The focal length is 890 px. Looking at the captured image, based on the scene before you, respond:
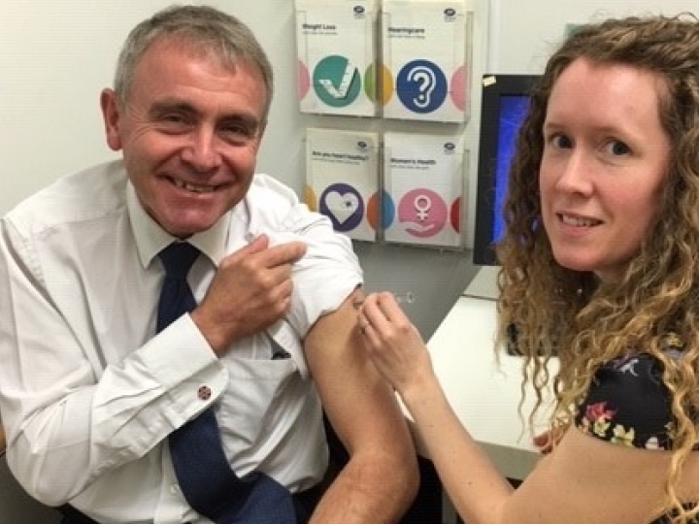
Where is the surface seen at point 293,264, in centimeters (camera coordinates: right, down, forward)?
(-10, 0, 155)

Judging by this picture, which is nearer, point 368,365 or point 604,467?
point 604,467

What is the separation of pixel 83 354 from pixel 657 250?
0.93m

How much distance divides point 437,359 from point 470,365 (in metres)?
0.07

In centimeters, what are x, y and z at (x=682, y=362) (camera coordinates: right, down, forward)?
(37, 11, 98)

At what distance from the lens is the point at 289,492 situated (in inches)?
61.9

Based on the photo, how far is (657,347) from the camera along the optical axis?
1018mm

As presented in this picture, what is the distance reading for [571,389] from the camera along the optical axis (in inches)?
43.2

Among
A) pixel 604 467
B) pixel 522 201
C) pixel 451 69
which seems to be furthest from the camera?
pixel 451 69

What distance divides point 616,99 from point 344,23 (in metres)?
1.18

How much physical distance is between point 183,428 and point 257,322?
0.21 m

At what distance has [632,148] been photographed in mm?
1039

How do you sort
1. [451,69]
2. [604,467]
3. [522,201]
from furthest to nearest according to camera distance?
1. [451,69]
2. [522,201]
3. [604,467]

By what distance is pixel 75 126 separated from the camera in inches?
75.5

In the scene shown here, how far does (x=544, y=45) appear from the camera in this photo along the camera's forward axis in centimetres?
199

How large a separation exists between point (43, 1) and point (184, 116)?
574 millimetres

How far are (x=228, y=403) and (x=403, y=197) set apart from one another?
86 centimetres

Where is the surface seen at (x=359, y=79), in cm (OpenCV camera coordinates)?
(2, -44, 213)

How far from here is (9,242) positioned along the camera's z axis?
4.88ft

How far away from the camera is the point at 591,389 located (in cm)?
104

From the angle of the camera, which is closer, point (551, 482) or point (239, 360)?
point (551, 482)

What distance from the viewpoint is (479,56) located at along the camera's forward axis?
205 cm

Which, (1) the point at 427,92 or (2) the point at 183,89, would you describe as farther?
(1) the point at 427,92
